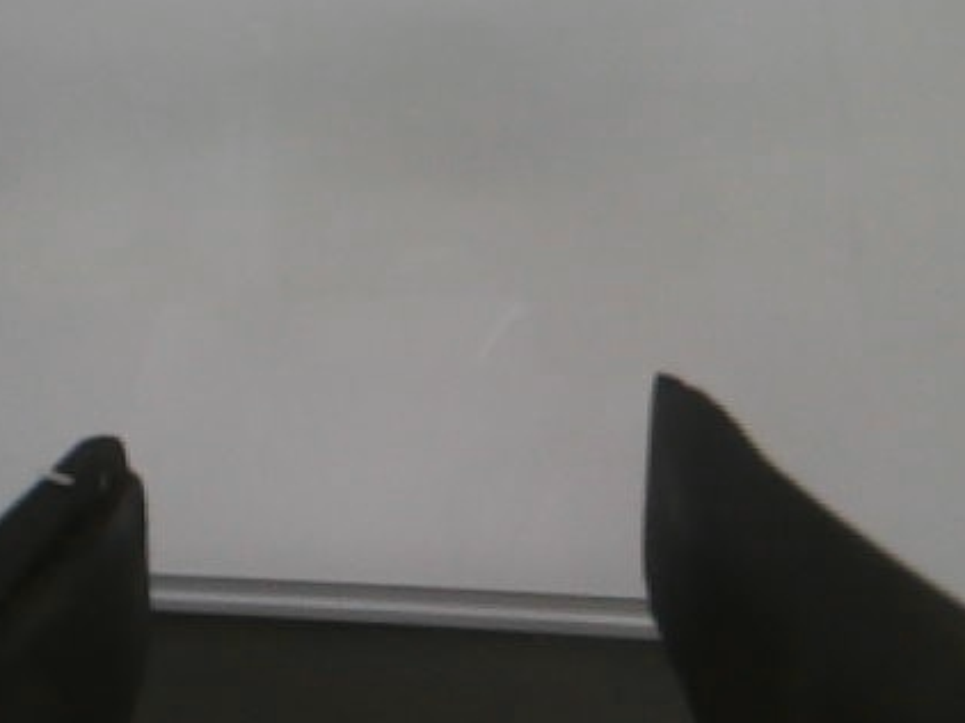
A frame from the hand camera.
forward gap from the fingertips along the gripper's axis to the whiteboard at pixel (291, 85) ... 254 mm.
lateral correction for the whiteboard at pixel (291, 85) ... Left.
